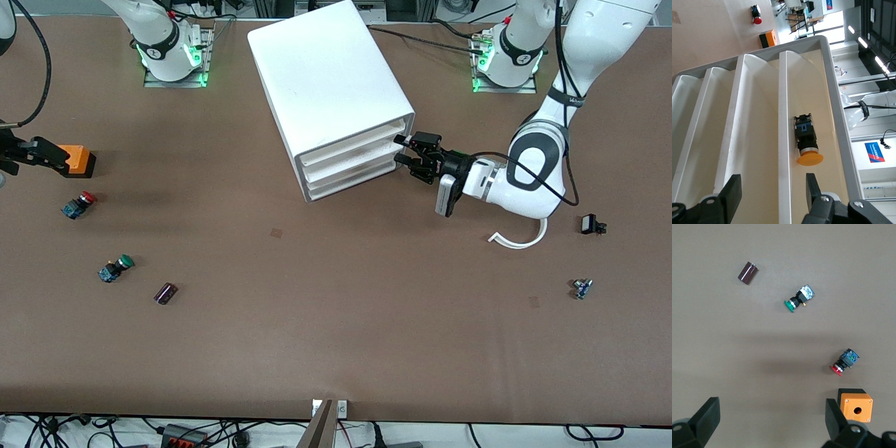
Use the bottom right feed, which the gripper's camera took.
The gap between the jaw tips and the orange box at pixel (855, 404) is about 40.2 cm.
